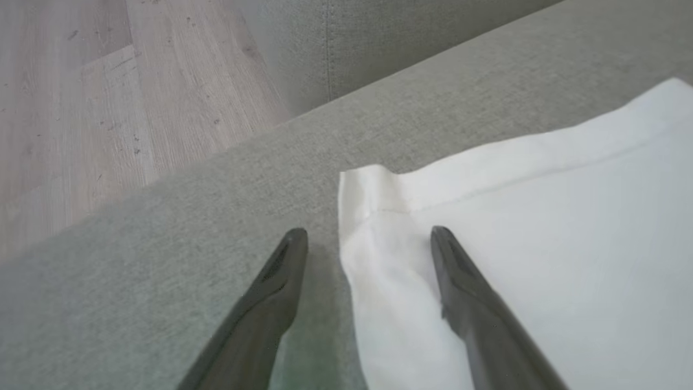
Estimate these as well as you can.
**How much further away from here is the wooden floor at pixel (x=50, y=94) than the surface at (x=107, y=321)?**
62.6 cm

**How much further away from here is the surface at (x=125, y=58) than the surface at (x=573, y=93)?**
62.7 cm

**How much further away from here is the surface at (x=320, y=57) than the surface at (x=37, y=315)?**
17.8 cm

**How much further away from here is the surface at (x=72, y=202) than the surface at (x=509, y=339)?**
53.4 cm

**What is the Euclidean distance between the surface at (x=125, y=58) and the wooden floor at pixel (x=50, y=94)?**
18.4 cm

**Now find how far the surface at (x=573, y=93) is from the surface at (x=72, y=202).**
76.4 cm

